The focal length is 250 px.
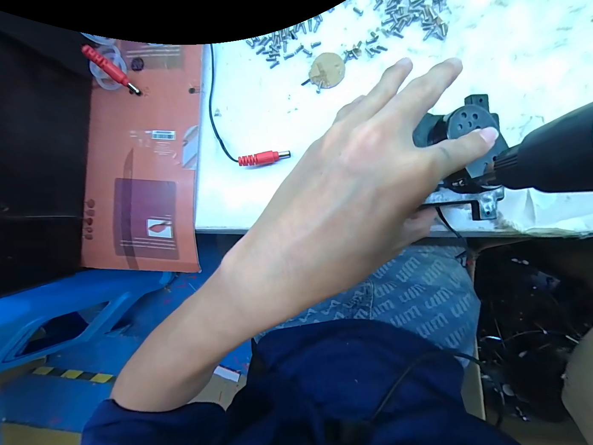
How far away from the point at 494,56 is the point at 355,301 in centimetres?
32.7

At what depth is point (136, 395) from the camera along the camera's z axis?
0.199m

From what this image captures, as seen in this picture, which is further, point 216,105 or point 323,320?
point 323,320

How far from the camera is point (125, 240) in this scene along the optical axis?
0.246 metres

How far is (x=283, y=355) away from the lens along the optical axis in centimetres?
36.8

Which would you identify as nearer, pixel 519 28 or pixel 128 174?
pixel 519 28

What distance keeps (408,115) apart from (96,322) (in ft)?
3.727

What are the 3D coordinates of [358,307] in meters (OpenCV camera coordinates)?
(0.099, 0.134, 0.400)

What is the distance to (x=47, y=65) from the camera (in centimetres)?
21.6

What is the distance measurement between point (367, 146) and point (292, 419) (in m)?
0.309

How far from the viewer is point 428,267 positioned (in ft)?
1.295

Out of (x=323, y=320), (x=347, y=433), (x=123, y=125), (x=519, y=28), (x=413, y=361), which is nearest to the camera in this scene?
(x=519, y=28)

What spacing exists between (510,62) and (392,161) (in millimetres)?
175

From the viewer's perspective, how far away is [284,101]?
222 millimetres

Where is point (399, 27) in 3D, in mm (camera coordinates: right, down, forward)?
(84, -159, 206)

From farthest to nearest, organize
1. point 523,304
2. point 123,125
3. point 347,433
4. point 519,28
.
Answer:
point 523,304 > point 347,433 > point 123,125 > point 519,28

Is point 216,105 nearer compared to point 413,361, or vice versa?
point 216,105

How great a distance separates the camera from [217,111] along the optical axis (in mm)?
231

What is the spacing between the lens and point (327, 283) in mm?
117

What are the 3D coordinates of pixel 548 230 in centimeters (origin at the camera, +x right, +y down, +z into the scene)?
(19.5, 0.6, 19.4)

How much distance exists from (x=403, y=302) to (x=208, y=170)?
1.079 feet

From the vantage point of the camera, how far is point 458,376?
364mm

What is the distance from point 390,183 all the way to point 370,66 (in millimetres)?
161
